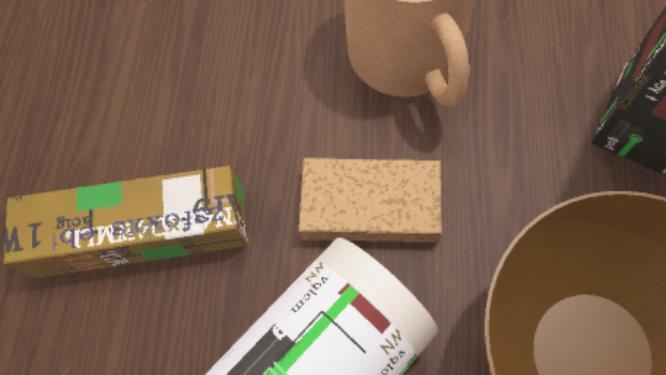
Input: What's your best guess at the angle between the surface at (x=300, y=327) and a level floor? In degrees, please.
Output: 20 degrees
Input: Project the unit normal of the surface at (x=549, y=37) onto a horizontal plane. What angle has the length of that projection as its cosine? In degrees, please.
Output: 90 degrees
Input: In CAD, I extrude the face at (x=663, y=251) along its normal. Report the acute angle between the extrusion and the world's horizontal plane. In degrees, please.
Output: 28 degrees
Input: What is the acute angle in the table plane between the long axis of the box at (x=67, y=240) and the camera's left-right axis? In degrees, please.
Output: 8 degrees
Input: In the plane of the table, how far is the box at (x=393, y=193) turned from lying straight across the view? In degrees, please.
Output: 3 degrees
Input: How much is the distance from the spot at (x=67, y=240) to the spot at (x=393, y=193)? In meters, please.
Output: 0.162m
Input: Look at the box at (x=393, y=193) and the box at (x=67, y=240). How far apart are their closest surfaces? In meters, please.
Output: 0.029m
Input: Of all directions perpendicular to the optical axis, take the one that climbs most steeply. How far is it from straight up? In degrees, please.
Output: 69 degrees
